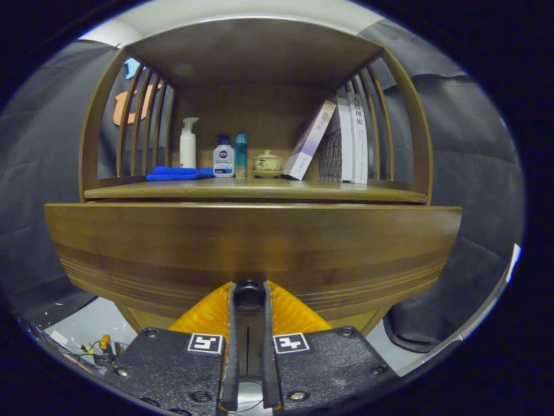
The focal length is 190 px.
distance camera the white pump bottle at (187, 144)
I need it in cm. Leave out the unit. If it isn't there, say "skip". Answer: 42.2
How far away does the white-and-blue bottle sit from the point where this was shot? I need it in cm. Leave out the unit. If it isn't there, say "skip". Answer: 48.1
